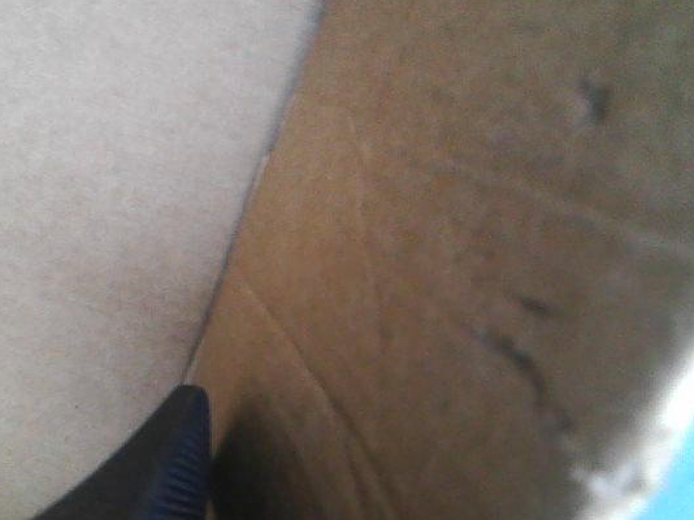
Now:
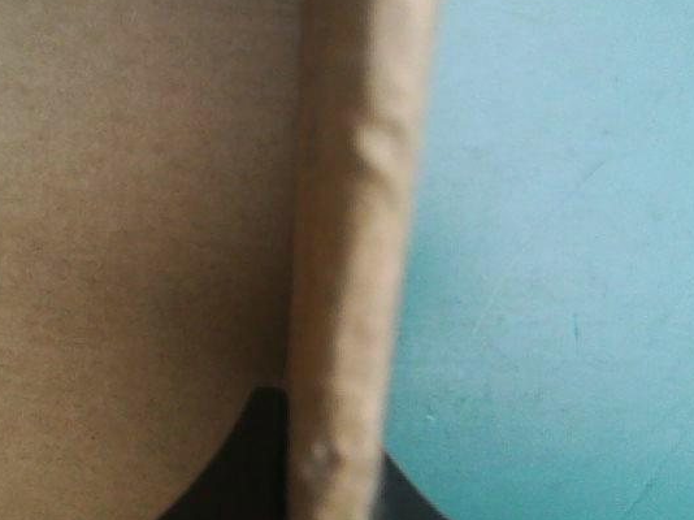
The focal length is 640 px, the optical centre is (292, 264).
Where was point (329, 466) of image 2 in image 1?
on the gripper
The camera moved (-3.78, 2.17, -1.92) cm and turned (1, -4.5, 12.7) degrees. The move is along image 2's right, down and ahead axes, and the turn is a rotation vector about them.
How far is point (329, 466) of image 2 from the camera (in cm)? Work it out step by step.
Same point in image 1: it moves with the camera, so can't triangulate
Estimated depth ≈ 9.1 cm
